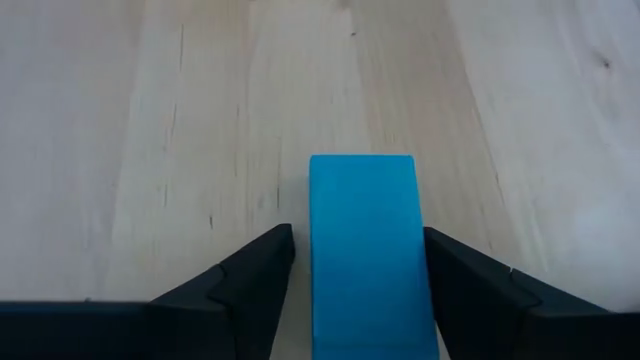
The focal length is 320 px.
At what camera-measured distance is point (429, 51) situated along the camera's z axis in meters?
0.13

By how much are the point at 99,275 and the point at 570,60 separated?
0.19m

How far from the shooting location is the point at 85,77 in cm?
11.9

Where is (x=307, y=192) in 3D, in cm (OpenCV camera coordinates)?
(-0.5, 0.3, 10.7)

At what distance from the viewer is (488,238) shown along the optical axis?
0.10 m

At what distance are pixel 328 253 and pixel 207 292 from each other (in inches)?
1.28

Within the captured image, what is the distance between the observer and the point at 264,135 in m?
0.11

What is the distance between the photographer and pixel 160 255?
3.89 inches

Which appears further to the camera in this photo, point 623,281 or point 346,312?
point 623,281

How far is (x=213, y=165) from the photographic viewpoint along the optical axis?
109 mm

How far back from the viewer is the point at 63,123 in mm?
112

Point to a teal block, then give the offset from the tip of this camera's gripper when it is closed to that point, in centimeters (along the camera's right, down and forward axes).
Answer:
[363, 200], offset (0.1, -1.4, -2.1)

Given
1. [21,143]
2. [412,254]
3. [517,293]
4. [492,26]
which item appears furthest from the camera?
[492,26]

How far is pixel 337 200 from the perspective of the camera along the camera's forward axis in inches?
3.49

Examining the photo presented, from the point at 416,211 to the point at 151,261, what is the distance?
80 mm

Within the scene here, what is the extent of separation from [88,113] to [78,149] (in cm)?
1.4

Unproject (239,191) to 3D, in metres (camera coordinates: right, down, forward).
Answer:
(-0.027, 0.003, 0.106)

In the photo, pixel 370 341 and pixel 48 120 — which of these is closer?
pixel 370 341
